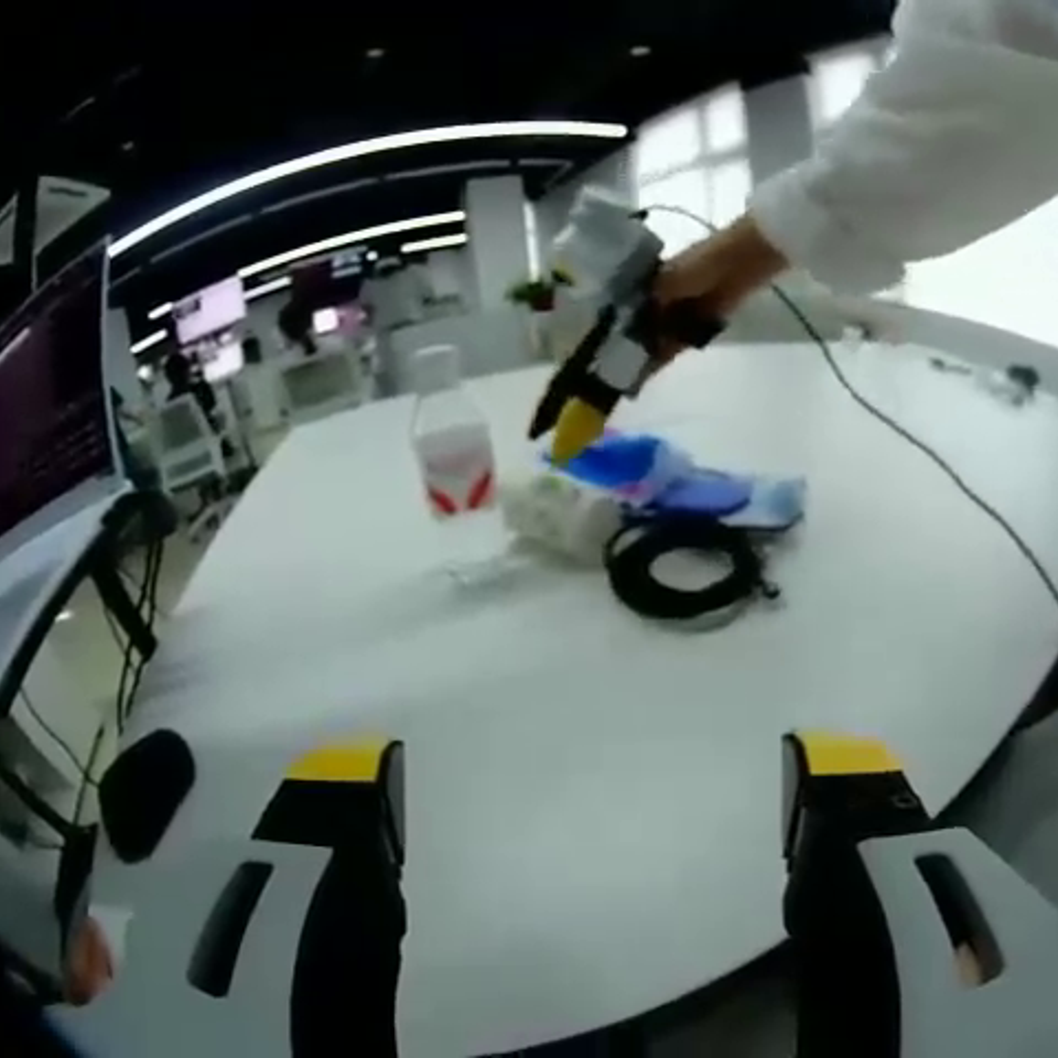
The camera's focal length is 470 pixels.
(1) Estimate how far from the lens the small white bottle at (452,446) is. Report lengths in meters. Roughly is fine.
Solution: roughly 0.30m
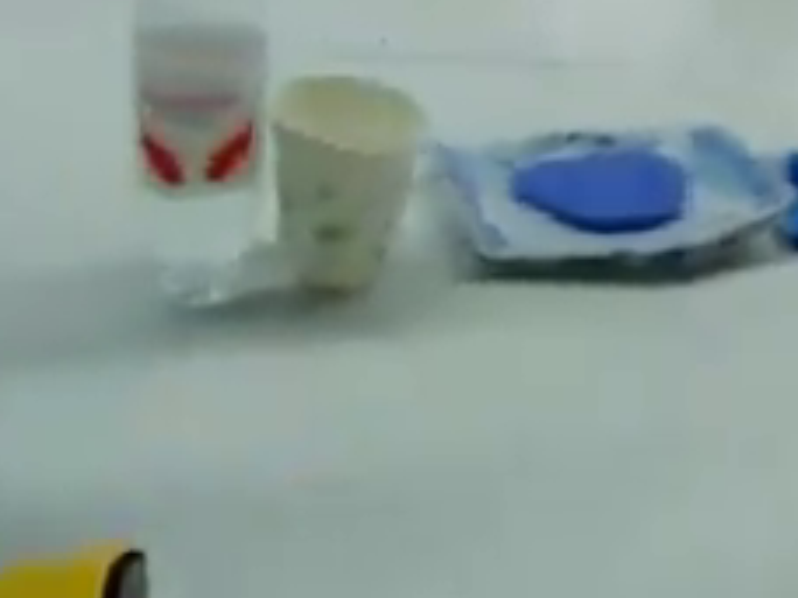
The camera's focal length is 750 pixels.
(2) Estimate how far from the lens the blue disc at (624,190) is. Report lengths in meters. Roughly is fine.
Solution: roughly 0.43m
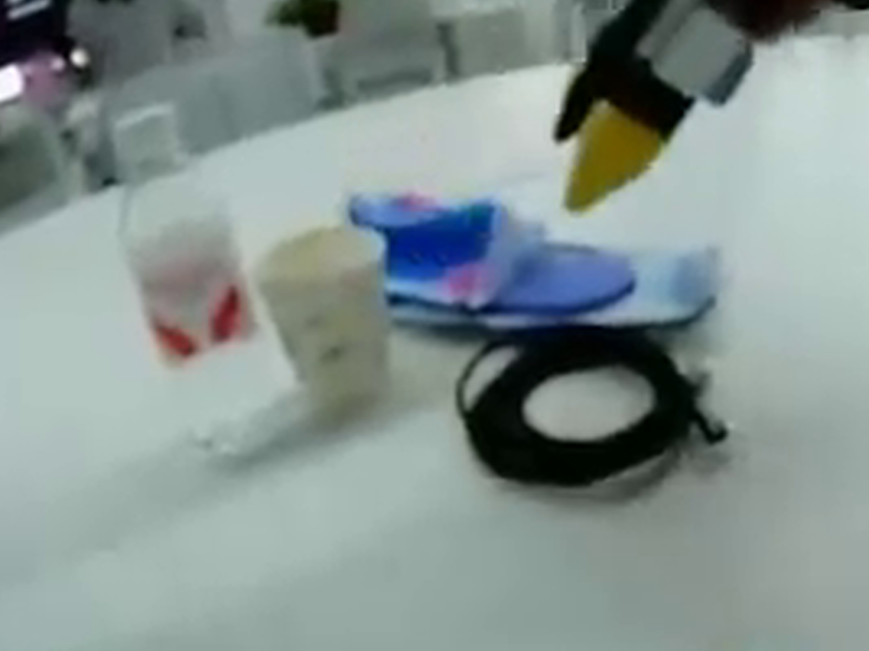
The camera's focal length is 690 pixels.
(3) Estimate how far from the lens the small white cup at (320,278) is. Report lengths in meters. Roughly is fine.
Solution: roughly 0.32m
